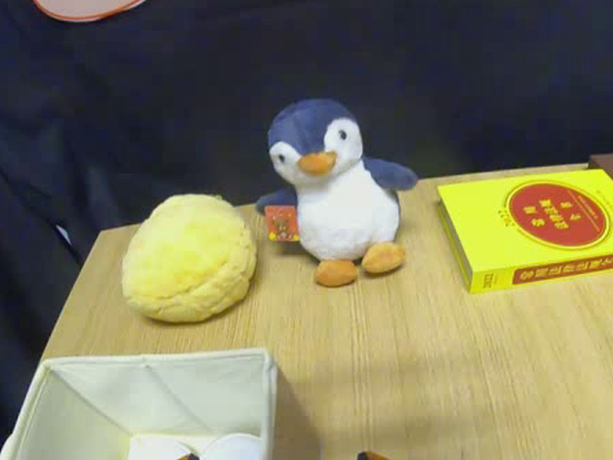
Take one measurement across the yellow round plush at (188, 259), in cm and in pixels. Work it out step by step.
Actual size ≈ 15.2 cm
Edge pixels: (121, 259), (256, 259)
Apparent size = 256 - 121 = 135 px
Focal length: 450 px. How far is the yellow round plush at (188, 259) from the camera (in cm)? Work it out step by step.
Distance = focal length × actual size / apparent size = 450 × 15.2 / 135 = 50.7 cm
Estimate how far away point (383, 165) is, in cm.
47.4
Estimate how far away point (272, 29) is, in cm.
56.8
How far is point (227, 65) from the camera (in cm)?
62.8
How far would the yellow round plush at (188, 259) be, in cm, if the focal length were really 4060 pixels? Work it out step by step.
Distance = focal length × actual size / apparent size = 4060 × 15.2 / 135 = 457.1 cm
